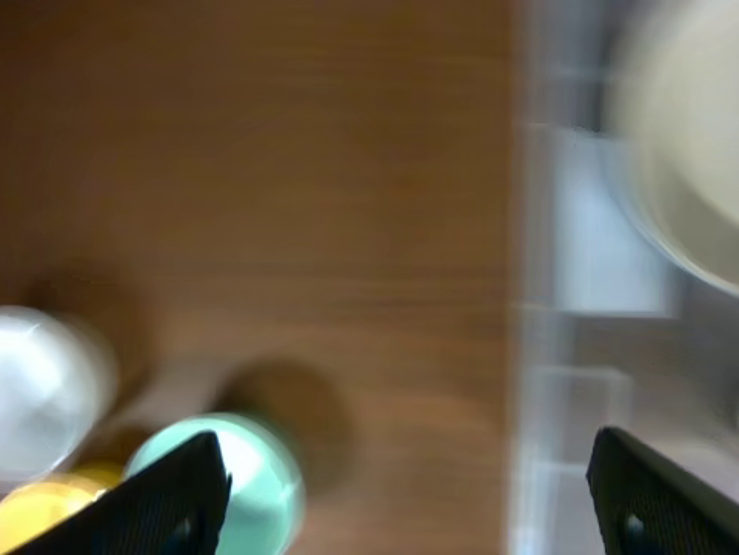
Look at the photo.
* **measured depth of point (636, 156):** 30.9 cm
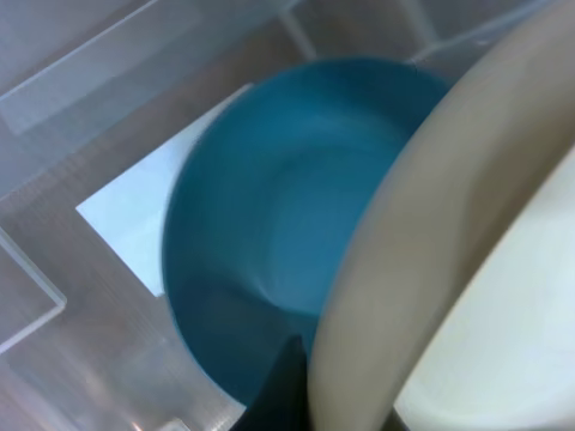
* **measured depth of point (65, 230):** 23.4 cm
